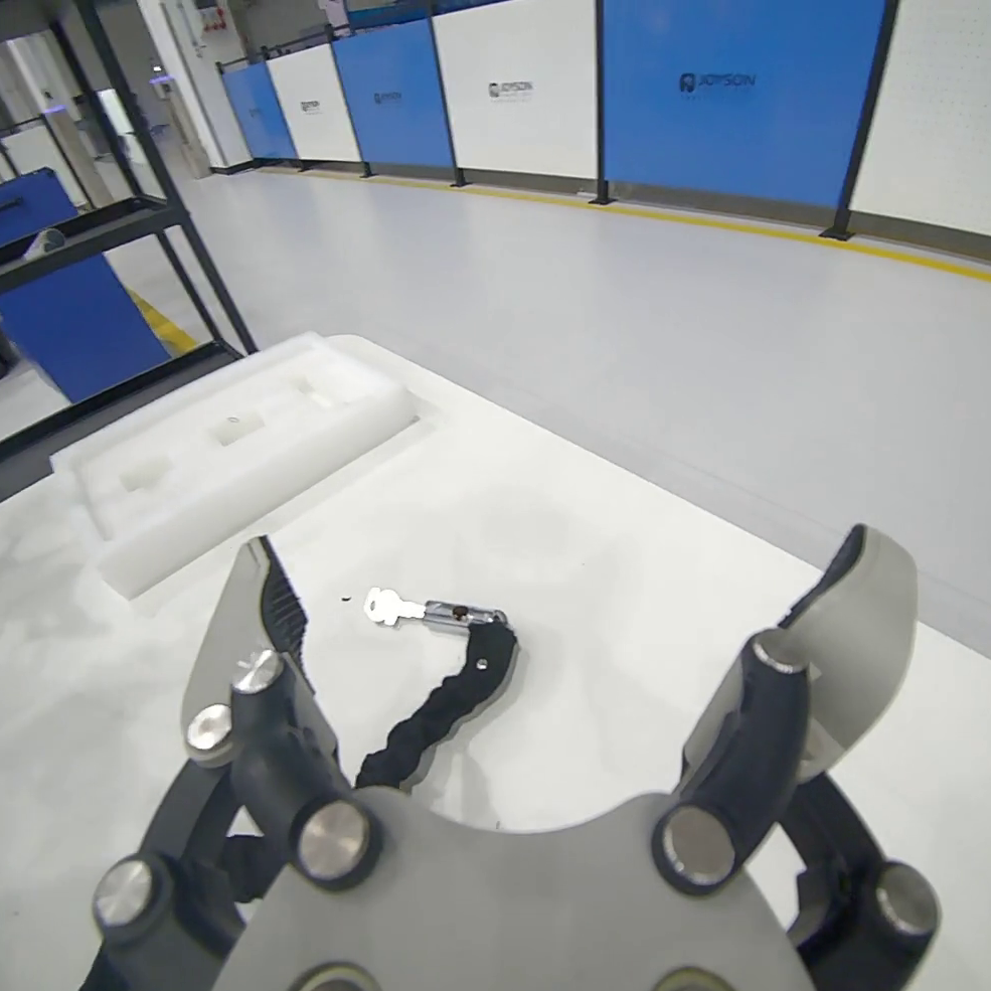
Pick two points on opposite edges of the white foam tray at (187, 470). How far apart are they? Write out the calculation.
True size ≈ 28.3 cm
Opposite edges: (83, 532), (362, 361)
Size in the image = √((362 − 83)² + (532 − 361)²) = 327 px
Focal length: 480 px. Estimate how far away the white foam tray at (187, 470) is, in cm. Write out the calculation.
Depth = focal length × true size / size in the image = 480 × 28.3 / 327 = 41.5 cm
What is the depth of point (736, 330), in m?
1.782
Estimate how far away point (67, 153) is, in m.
3.654
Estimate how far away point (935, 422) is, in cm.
132.5
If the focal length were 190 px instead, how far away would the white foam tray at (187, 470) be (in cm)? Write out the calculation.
Depth = focal length × true size / size in the image = 190 × 28.3 / 327 = 16.4 cm
